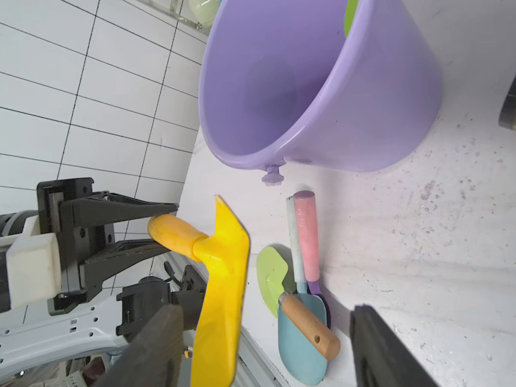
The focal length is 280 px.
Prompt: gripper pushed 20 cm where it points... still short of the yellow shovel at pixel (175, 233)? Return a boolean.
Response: False

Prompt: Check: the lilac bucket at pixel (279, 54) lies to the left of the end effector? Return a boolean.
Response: False

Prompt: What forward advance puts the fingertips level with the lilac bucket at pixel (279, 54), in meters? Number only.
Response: 0.304

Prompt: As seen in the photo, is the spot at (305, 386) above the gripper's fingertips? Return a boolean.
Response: False

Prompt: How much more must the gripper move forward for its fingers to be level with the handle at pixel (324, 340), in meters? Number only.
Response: 0.121

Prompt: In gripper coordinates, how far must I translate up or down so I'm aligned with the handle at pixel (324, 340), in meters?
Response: down 0.199

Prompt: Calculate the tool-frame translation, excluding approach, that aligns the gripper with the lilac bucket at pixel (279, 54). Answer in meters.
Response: right 0.013, up 0.039

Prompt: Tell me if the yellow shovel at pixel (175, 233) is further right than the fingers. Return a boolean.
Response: False

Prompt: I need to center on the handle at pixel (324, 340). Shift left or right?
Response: right

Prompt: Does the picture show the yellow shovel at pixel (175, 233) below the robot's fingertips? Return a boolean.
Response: False

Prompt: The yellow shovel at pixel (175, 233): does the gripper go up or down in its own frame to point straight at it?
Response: down

